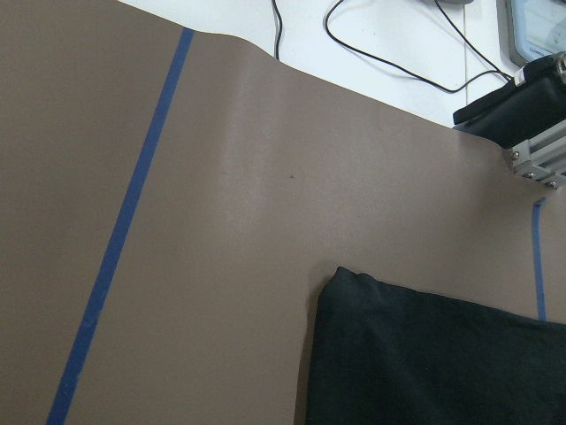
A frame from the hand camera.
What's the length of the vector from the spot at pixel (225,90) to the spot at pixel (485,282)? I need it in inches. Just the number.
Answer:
11.9
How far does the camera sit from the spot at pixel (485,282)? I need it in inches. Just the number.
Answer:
15.5
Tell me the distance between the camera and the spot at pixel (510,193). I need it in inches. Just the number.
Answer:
17.5
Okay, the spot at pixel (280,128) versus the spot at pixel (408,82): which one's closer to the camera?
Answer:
spot at pixel (280,128)
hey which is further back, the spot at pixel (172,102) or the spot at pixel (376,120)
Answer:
spot at pixel (376,120)
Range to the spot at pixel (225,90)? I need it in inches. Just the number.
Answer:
14.4
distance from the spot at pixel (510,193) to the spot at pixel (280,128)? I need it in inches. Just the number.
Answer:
10.4
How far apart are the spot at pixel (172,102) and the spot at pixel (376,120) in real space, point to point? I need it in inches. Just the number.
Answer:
7.9
